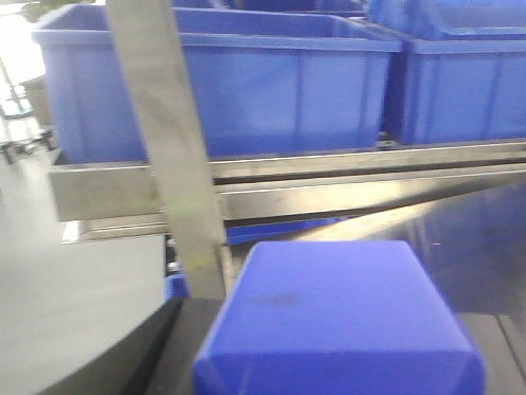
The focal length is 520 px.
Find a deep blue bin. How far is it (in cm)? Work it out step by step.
Location: (340, 373)
Edge pixels: (195, 374), (483, 374)
Span in pixels = 483 - 195 = 288 px
Real span: about 4.1 cm
Depth = focal length * real span / span in pixels = 520 * 4.1 / 288 = 7.4 cm
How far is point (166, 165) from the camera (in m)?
0.614
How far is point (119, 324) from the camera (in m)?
1.737
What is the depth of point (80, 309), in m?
1.824
